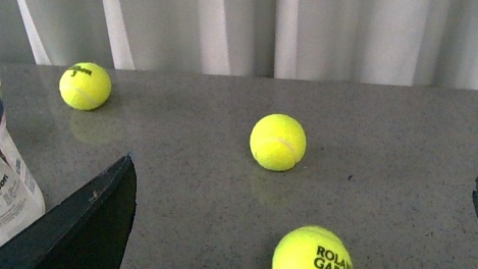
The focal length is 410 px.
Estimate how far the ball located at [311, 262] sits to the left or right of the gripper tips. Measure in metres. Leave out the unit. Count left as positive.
-0.028
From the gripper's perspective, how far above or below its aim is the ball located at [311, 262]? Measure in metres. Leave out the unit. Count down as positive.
0.215
